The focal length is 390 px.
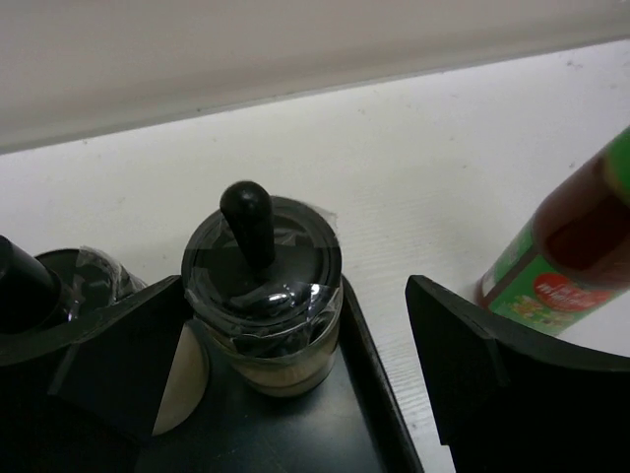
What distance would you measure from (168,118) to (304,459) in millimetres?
305

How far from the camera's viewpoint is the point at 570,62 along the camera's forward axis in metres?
0.376

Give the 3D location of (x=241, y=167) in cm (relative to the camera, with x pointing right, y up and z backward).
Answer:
(-5.5, 6.2, -31.8)

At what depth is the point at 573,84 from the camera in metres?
0.360

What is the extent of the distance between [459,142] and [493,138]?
3.0 cm

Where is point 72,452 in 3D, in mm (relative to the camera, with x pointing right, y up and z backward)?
(-49, -44, -79)

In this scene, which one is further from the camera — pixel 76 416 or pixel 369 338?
pixel 369 338

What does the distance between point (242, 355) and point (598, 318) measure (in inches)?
9.10

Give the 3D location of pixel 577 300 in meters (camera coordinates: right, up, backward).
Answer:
(0.124, -0.027, -0.174)

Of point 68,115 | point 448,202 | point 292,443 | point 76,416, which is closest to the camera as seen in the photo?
point 76,416

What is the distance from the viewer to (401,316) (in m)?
0.246

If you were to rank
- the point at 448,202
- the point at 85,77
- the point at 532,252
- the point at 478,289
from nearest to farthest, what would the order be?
the point at 532,252 → the point at 478,289 → the point at 448,202 → the point at 85,77

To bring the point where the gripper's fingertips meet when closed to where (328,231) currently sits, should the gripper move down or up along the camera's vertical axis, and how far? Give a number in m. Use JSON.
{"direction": "up", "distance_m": 0.021}

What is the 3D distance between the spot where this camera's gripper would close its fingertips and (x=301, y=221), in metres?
0.025

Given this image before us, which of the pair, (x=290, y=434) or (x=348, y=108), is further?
(x=348, y=108)

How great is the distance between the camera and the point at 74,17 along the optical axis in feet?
0.927

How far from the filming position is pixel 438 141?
0.326m

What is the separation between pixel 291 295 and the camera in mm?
138

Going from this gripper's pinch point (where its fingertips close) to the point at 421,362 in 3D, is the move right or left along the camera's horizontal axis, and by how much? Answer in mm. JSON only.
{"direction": "right", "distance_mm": 44}

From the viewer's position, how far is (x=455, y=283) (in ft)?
0.844

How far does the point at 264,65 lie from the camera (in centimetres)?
35.7

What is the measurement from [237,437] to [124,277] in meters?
0.120

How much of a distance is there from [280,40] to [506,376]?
338 mm

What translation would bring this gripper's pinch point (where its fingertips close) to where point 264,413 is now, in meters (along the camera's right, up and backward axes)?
(-0.020, -0.081, -0.069)

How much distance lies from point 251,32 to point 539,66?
0.924 feet

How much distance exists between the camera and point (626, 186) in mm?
133

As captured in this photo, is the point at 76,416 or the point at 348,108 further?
the point at 348,108
